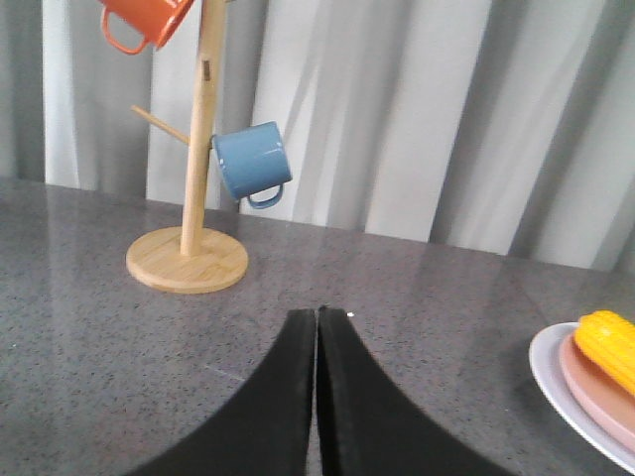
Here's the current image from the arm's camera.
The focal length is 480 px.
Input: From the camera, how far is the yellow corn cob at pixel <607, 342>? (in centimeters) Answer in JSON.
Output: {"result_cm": 42.7}
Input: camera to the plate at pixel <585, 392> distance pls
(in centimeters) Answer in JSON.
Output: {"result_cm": 39.1}
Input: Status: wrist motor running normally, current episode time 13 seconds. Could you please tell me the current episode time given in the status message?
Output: 13 seconds
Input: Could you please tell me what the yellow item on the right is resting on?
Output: A pink plate
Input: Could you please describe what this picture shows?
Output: A wooden stand holding an orange mug and a blue mug sits on a dark speckled surface in front of a pale curtain, with a yellow item on stacked plates at the right and a dark gripper at the bottom.
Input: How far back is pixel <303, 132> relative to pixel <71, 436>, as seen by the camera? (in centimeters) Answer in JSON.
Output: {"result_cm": 31.2}
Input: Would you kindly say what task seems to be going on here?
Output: Hanging mugs on a rack
